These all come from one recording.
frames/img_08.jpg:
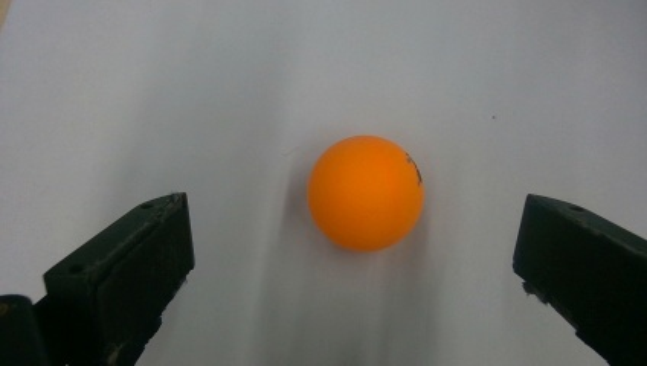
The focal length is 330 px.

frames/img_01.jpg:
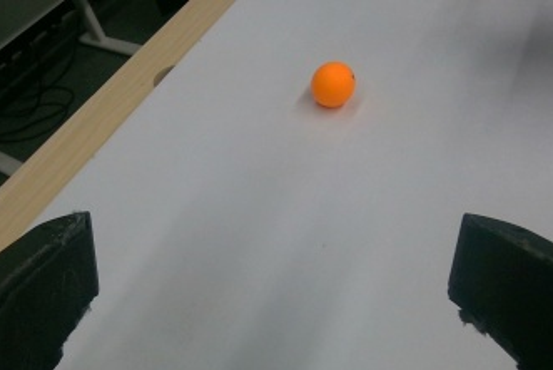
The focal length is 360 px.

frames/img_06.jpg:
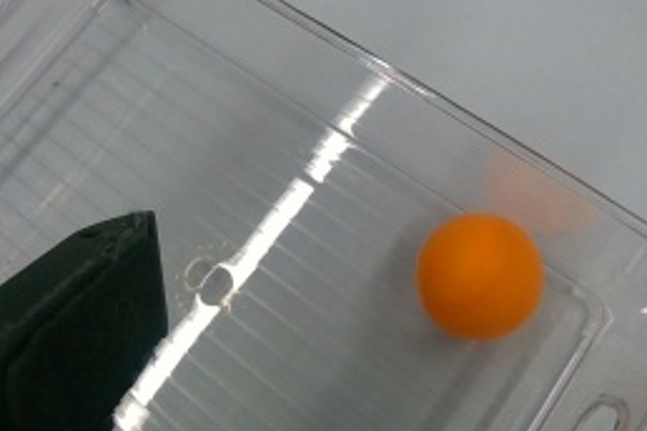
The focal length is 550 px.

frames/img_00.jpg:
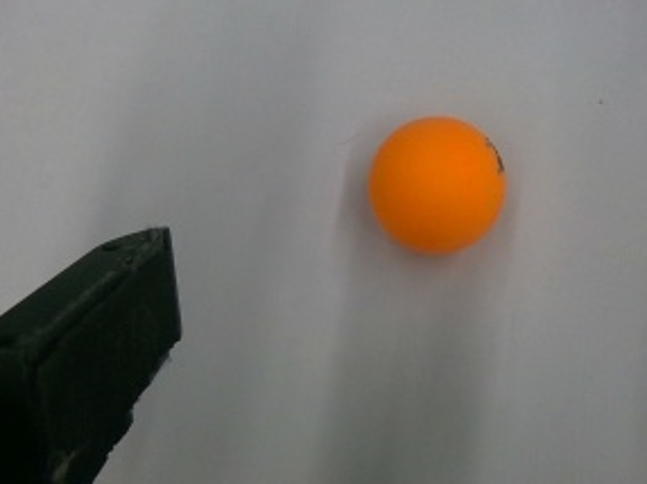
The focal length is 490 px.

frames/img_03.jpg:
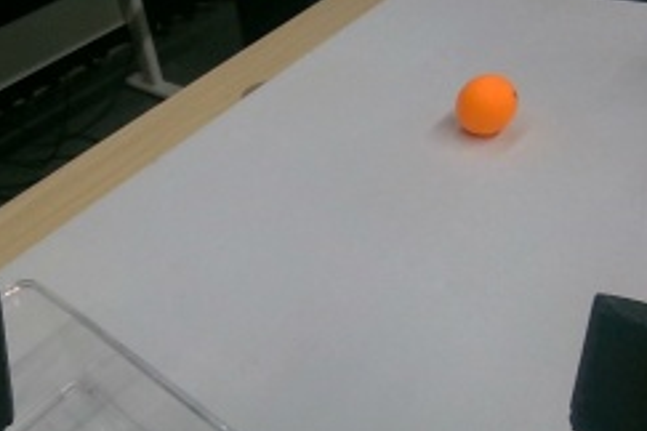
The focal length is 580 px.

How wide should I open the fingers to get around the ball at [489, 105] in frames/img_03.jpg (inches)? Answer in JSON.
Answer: {"estimate_in": 1.6}
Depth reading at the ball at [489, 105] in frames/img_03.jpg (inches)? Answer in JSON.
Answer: {"estimate_in": 15.4}
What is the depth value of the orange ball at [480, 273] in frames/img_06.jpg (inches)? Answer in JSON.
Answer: {"estimate_in": 6.3}
